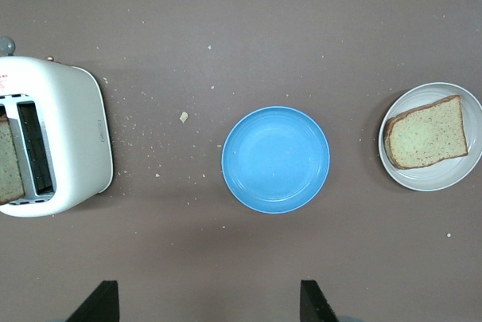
Would it be wrong to say the gripper is to the left of the toaster in the wrist camera image?
yes
Which vertical line of a 3x3 composition grid lies closer to the toaster: right or left?
left
